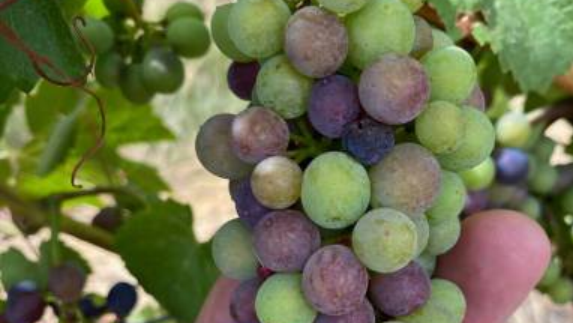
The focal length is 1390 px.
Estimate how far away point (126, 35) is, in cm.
36.3
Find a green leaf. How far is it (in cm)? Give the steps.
Position in the image: (168, 257)
Edges: (143, 209), (197, 314)
Size in the image = √((197 − 143)² + (314 − 209)²) = 118 px
Physical size ≈ 3.2 cm
Distance from the camera = focal length × physical size / size in the image = 1390 × 3.2 / 118 = 37.7 cm
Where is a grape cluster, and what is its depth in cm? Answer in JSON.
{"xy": [341, 197], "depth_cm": 23.7}
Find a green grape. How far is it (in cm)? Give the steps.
Position in the image: (380, 30)
Edges: (350, 57), (405, 8)
Size in the image = √((405 − 350)² + (57 − 8)²) = 74 px
Physical size ≈ 1.3 cm
Distance from the camera = focal length × physical size / size in the image = 1390 × 1.3 / 74 = 24.4 cm
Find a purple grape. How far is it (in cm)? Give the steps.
Position in the image: (395, 89)
Edges: (360, 99), (426, 78)
Size in the image = √((426 − 360)² + (99 − 78)²) = 69 px
Physical size ≈ 1.2 cm
Distance from the camera = focal length × physical size / size in the image = 1390 × 1.2 / 69 = 24.2 cm
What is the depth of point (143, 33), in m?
0.362
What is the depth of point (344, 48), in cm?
23.7
